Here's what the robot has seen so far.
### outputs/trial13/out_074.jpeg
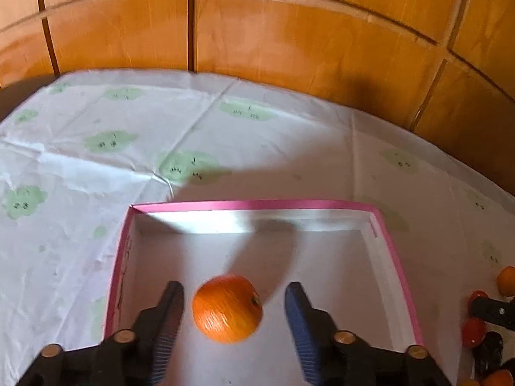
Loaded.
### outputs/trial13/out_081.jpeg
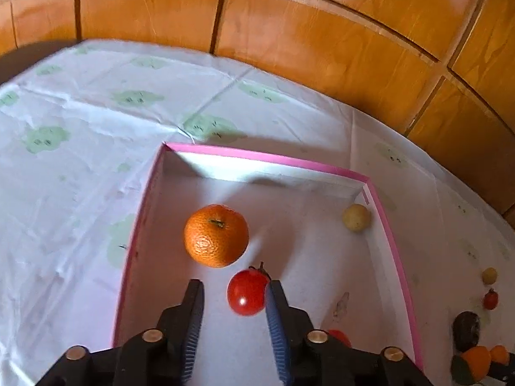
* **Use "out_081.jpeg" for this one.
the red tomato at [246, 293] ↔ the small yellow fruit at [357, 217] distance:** 4.8 inches
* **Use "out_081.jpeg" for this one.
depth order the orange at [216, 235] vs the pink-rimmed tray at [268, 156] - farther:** The pink-rimmed tray
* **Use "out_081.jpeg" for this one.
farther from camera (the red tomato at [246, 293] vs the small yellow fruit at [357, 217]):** The small yellow fruit
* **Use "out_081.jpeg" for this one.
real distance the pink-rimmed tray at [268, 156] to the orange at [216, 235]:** 3.7 inches
